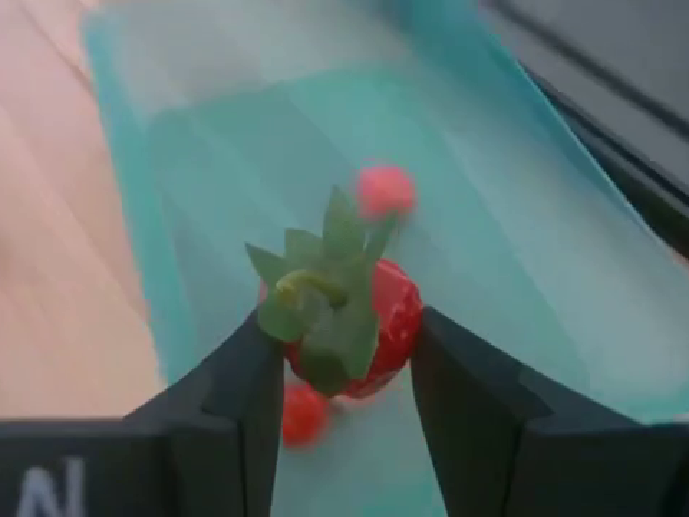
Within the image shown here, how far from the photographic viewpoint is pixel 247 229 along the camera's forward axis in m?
0.25

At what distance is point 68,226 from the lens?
237 mm

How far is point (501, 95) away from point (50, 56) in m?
0.30

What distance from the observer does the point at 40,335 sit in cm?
20.8

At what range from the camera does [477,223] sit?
0.866 feet

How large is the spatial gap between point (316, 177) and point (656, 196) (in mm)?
194

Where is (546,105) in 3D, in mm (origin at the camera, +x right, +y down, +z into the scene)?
(123, -94, 297)

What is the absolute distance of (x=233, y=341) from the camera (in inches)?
3.32

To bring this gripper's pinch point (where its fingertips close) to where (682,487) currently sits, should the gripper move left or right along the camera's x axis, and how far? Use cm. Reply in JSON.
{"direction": "right", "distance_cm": 2.6}

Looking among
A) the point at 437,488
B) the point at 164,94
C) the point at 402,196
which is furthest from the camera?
the point at 164,94

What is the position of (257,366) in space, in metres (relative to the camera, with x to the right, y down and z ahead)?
(-0.014, 0.018, 0.075)

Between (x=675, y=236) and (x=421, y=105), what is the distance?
162 millimetres

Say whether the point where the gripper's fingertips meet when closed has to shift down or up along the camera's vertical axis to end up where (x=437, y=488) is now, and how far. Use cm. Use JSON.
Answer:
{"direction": "down", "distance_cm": 7.8}

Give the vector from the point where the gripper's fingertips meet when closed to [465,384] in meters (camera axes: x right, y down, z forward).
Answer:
(0.018, 0.002, -0.034)

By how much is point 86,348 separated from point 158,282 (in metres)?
0.04

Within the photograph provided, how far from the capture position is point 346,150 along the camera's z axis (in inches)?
11.05

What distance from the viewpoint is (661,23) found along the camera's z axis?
0.37 m

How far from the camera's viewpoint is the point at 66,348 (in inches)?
8.15

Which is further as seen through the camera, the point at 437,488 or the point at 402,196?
the point at 402,196

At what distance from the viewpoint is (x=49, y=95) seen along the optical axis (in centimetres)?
27.8

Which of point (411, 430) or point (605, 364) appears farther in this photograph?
point (605, 364)

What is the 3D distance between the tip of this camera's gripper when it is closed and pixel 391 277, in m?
0.02

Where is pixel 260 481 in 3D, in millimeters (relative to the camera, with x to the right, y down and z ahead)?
(-14, 38, 79)

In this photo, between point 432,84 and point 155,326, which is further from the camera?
point 432,84

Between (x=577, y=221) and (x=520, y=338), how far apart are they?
8.2 cm

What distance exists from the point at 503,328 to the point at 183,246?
167 millimetres

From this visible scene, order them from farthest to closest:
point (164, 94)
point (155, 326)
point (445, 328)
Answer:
1. point (164, 94)
2. point (155, 326)
3. point (445, 328)
